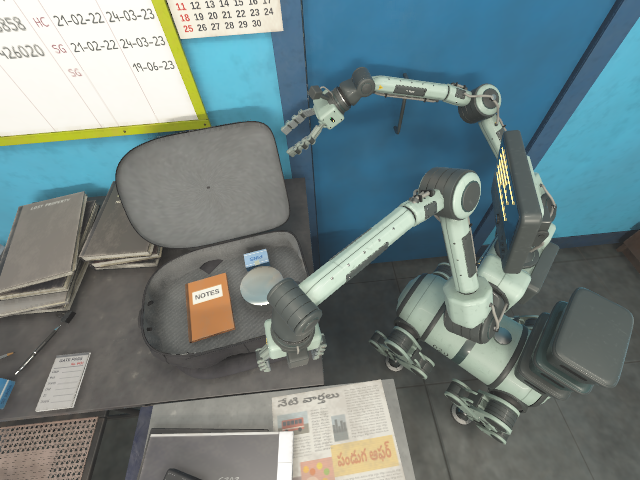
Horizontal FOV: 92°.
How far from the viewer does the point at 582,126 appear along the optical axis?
1133 millimetres

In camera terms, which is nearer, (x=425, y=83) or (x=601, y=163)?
(x=425, y=83)

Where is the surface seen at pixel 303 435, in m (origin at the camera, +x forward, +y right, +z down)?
(0.696, -0.037, 0.442)

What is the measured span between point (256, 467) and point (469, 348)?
0.770 metres

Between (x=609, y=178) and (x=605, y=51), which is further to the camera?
(x=609, y=178)

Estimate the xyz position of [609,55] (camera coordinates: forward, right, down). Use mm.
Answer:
(920, 866, -552)

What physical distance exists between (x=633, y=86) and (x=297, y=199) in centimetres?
118.2

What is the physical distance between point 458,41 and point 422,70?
11.2 centimetres

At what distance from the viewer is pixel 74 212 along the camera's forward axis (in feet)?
3.286

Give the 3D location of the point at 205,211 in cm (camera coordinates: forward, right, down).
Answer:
(92.2, -34.3, -8.5)

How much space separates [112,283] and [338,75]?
3.053 feet

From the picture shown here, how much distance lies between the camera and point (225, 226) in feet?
3.050

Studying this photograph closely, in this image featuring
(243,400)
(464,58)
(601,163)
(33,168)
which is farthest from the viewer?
(601,163)

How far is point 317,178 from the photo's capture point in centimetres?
123.5

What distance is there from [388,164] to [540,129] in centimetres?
55.7

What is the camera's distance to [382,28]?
822mm

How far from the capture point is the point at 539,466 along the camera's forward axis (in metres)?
1.249

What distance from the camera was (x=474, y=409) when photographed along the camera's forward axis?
1.054 meters

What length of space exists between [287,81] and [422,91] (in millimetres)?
381

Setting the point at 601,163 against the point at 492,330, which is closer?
the point at 492,330

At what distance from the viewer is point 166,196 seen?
0.895 meters

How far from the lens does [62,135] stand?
3.115 feet

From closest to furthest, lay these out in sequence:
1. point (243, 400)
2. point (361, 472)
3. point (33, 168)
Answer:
point (361, 472), point (243, 400), point (33, 168)
